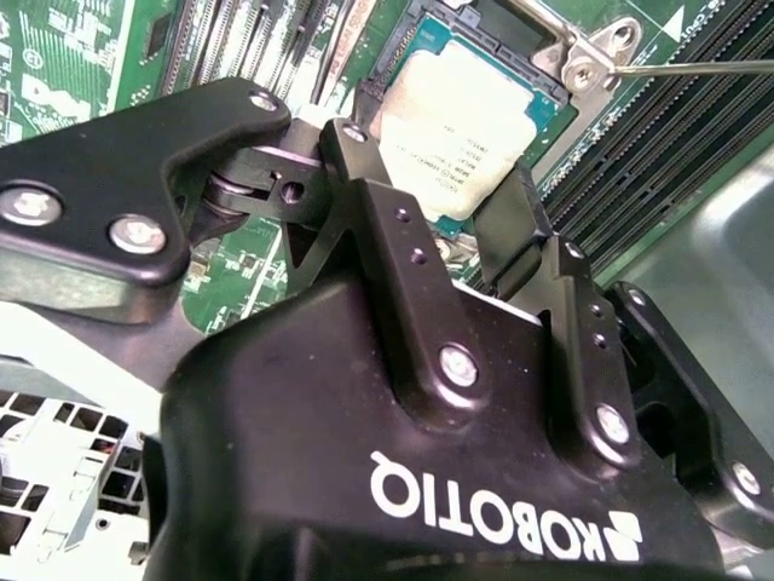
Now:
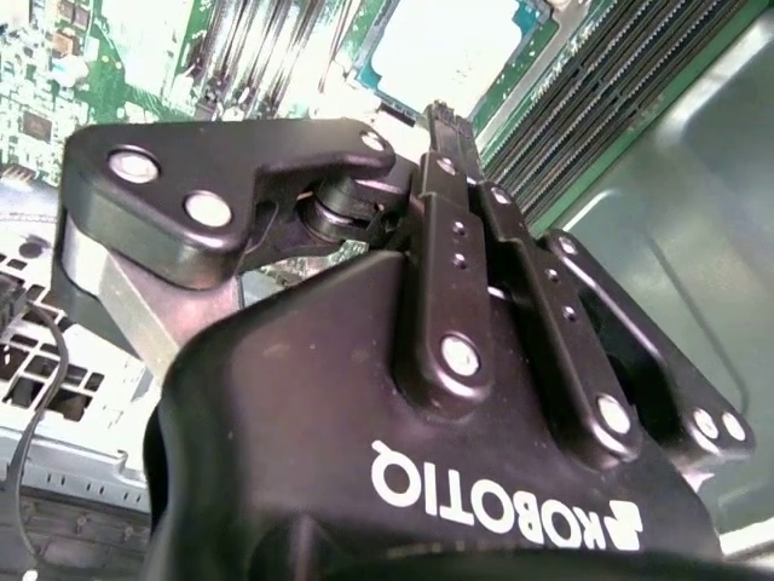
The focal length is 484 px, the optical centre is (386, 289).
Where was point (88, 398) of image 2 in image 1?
[26, 520]
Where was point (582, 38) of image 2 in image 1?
[606, 124]
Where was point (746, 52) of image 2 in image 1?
out of view
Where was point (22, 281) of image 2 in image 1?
out of view
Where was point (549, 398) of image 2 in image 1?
on the gripper
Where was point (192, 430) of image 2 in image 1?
on the gripper
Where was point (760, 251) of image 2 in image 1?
out of view
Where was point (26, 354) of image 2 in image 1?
out of view
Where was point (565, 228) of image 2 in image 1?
hidden
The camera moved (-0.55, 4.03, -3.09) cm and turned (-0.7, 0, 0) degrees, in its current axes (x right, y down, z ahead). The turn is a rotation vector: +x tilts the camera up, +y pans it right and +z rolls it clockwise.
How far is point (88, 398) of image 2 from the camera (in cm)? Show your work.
In image 1: (26, 520)
Lens distortion: small
Corrected for the turn = (26, 520) rotated by (0.7, 0, 0) degrees = (28, 513)
Shift in y = 513 − 398 = 115 px
Pixels from centre = 513 − 289 = 224 px
Depth = (focal length × move down − pixels from centre × move ahead) / shift = (484 × 4.03 − 224 × (-3.09)) / 115 = (1950.52 − (-692.16)) / 115 = 2642.68 / 115 = 23.0 cm
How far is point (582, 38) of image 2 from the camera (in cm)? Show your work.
In image 1: (606, 124)
Lens distortion: small
Corrected for the turn = (606, 124) rotated by (0.7, 0, 0) degrees = (607, 117)
Shift in y = 117 − 38 = 79 px
Pixels from centre = 117 − 289 = -172 px
Depth = (focal length × move down − pixels from centre × move ahead) / shift = (484 × 4.03 − (-172) × (-3.09)) / 79 = (1950.52 − 531.48) / 79 = 1419.04 / 79 = 18.0 cm
